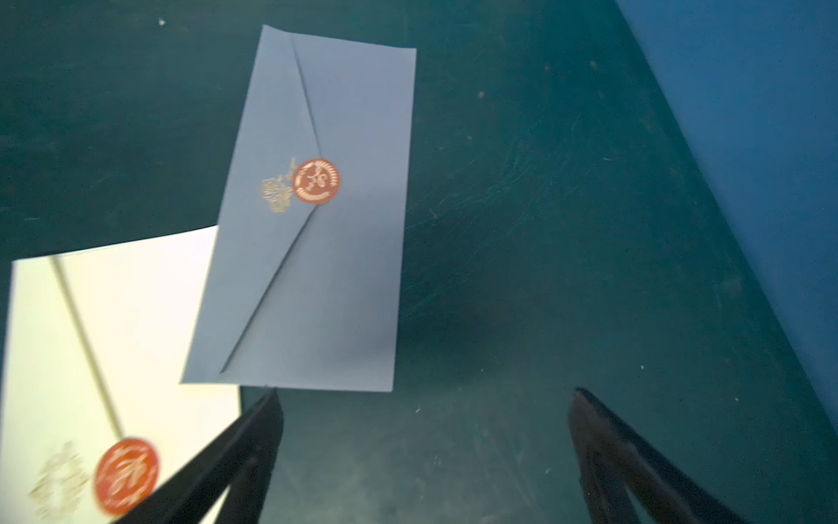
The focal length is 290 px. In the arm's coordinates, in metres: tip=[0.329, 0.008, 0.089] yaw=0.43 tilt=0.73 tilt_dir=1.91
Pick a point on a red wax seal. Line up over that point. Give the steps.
Red wax seal: at (129, 464)
Going straight down, the gripper lands at: (410, 377)
Offset right in the picture ≈ -0.144 m
Offset up in the picture ≈ -0.038 m
Picture right, in the arm's axes = (cos(yaw), sin(yaw)) = (cos(0.43), sin(0.43)) = (0.909, 0.417)
Picture up, in the arm's axes = (-sin(yaw), cos(yaw)) = (-0.417, 0.909)
Move = offset right × picture right + offset up × picture up = -0.144 × (0.909, 0.417) + (-0.038) × (-0.417, 0.909) = (-0.115, -0.095) m
New position = tip + move = (0.329, 0.008) + (-0.115, -0.095) = (0.214, -0.087) m
Length of the move = √((-0.115)² + (-0.095)²) = 0.149 m
Lined up before moving (within 0.02 m)? 0.149 ≥ 0.02, so no
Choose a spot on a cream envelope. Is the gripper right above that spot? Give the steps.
Cream envelope: at (103, 311)
Going straight down, the gripper lands at: (410, 377)
Offset right in the picture ≈ -0.177 m
Offset up in the picture ≈ 0.033 m
Picture right, in the arm's axes = (cos(yaw), sin(yaw)) = (cos(0.43), sin(0.43)) = (0.909, 0.417)
Picture up, in the arm's axes = (-sin(yaw), cos(yaw)) = (-0.417, 0.909)
Move = offset right × picture right + offset up × picture up = -0.177 × (0.909, 0.417) + 0.033 × (-0.417, 0.909) = (-0.175, -0.044) m
New position = tip + move = (0.329, 0.008) + (-0.175, -0.044) = (0.154, -0.036) m
Length of the move = √((-0.175)² + (-0.044)²) = 0.180 m
Lined up (within 0.02 m)? 0.180 ≥ 0.02, so no
